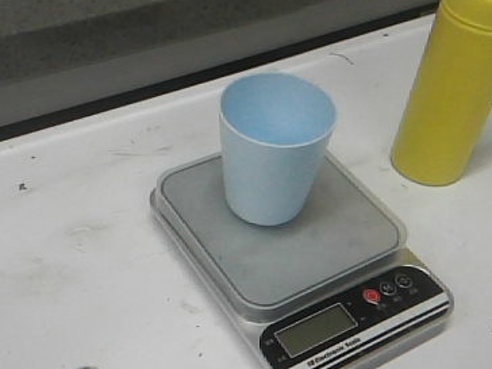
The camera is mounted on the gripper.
Operator: Can the hand, opened 1 inch, get around the cup?
Robot: nope
Operator: Let me know the length of the cup. In inches, please.
Robot: 3.9
Operator: Between the cup at [279, 118] and the scale at [326, 293], what's the distance (inches)?
Robot: 4.9
